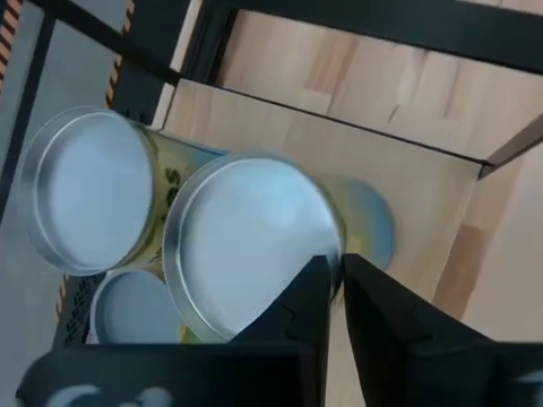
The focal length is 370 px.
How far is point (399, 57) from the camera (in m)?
0.247
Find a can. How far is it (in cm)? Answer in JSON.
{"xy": [105, 170], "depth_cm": 13.6}
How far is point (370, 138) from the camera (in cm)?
20.8
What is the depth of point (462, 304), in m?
0.233
